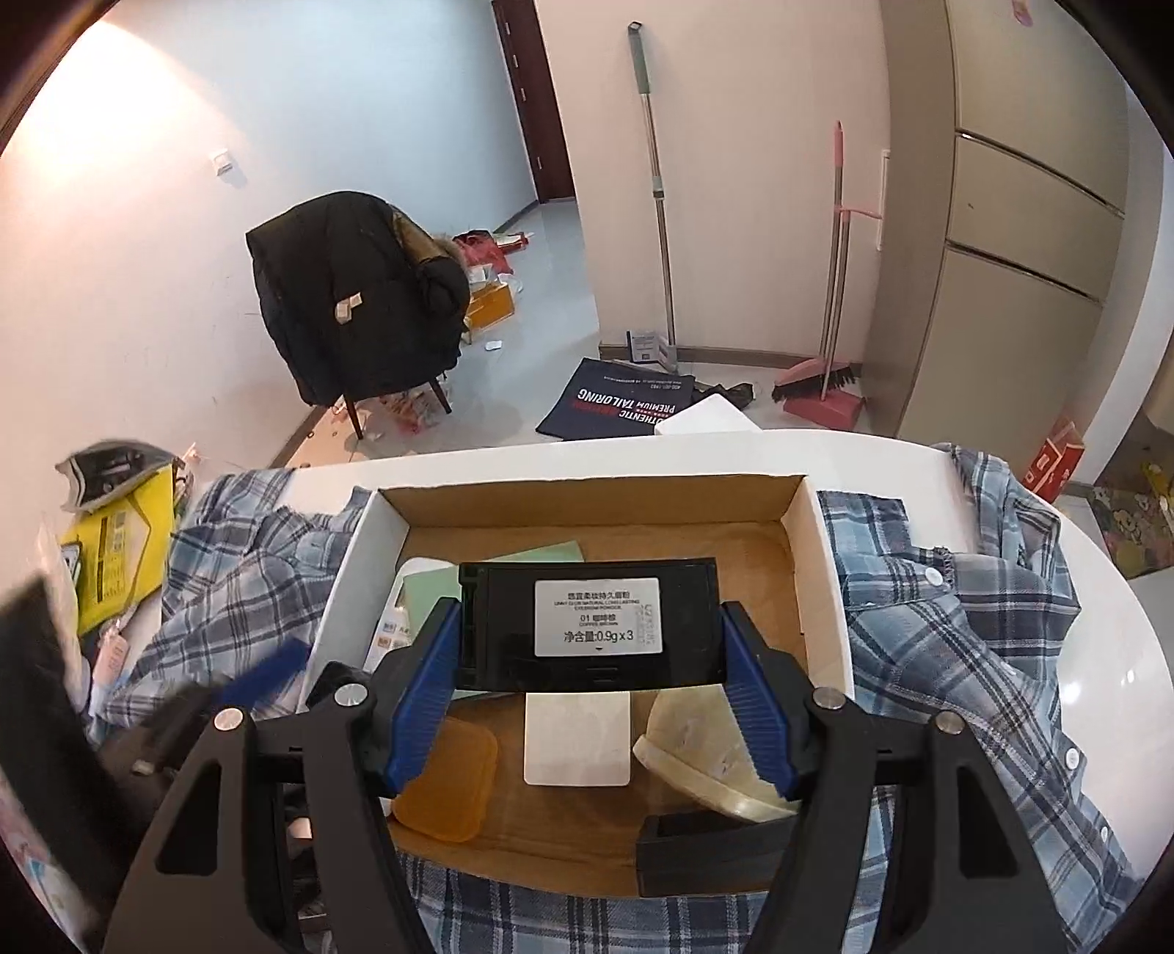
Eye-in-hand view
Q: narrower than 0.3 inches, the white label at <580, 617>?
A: no
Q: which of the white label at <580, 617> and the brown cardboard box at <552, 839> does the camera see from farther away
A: the brown cardboard box
